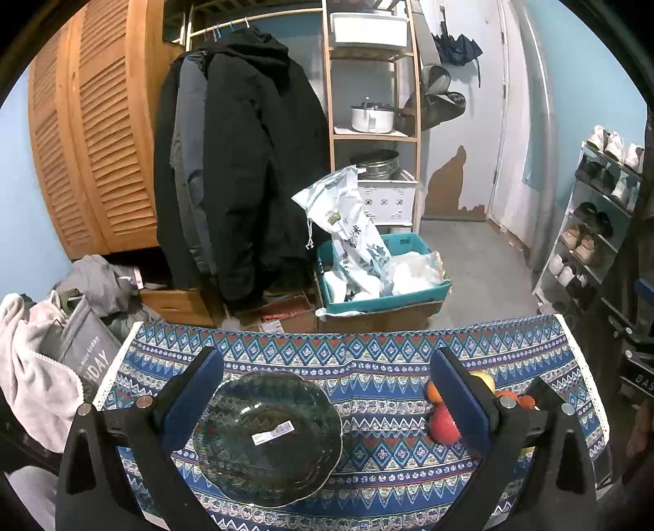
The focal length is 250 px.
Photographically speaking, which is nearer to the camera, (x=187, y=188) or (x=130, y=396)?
(x=130, y=396)

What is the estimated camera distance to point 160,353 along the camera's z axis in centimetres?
47.1

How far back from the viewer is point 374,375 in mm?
418

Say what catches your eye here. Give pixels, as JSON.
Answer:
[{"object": "glass plate", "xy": [268, 437]}]

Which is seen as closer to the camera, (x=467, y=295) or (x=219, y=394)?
(x=219, y=394)

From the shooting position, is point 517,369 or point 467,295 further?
point 467,295

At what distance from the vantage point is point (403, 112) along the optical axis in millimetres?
749

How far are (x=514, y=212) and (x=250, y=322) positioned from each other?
1.855 metres

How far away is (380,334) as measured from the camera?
0.488 metres

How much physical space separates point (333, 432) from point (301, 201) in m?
0.473

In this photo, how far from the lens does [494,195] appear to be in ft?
5.094

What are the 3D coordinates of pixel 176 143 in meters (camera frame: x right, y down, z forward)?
(-0.375, -0.331, 0.486)

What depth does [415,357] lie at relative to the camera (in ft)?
1.489

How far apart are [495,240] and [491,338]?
1.390 metres

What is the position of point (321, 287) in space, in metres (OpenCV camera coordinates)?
(-0.012, 0.034, 0.698)

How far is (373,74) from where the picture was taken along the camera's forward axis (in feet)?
2.537

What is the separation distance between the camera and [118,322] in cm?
69.7

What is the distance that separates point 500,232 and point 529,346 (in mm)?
1497
